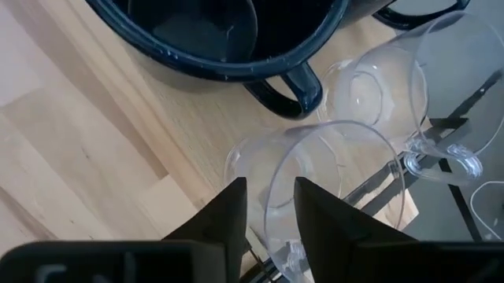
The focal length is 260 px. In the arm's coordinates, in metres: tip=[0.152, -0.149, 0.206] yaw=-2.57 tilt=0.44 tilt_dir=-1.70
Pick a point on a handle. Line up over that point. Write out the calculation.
Handle: at (402, 22)
Going straight down, the gripper lands at: (207, 153)
Gap right in the picture ≈ 0.127 m
Gap up in the picture ≈ 0.110 m
Picture right, in the arm's axes = (cos(yaw), sin(yaw)) = (cos(-2.57), sin(-2.57)) = (-0.841, -0.541)
Picture up, in the arm's axes = (-sin(yaw), cos(yaw)) = (0.541, -0.841)
Move = gap right × picture right + gap up × picture up = 0.127 × (-0.841, -0.541) + 0.110 × (0.541, -0.841) = (-0.047, -0.161) m
New position = tip + move = (0.152, -0.149) + (-0.047, -0.161) = (0.105, -0.310) m
Length of the move = √((-0.047)² + (-0.161)²) = 0.168 m
Already lined up (within 0.02 m)? 0.168 ≥ 0.02, so no
